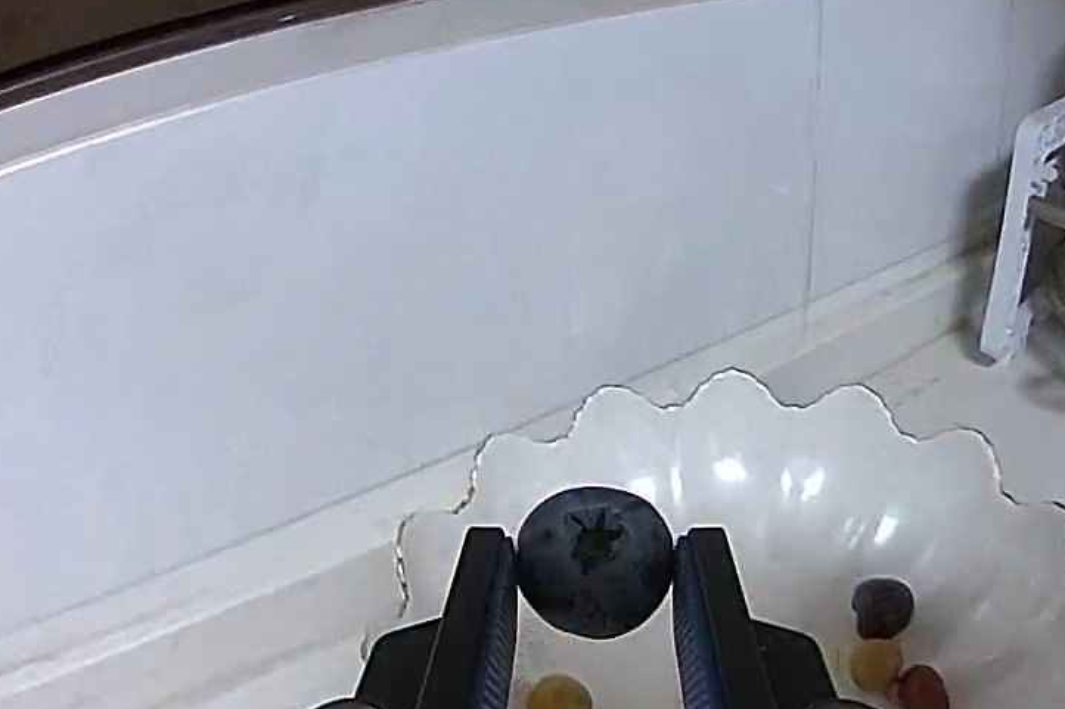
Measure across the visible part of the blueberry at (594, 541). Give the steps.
Physical size ≈ 2.1 cm
Opposite edges: (588, 637), (598, 488)
Size in the image = √((598 - 588)² + (637 - 488)²) = 149 px
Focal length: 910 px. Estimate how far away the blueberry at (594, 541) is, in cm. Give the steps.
Depth = focal length · physical size / size in the image = 910 · 2.1 / 149 = 12.8 cm
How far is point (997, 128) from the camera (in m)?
0.556
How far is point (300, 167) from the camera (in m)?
0.313
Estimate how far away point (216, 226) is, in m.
0.303
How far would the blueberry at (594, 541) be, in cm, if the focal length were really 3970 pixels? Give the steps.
Depth = focal length · physical size / size in the image = 3970 · 2.1 / 149 = 56.0 cm
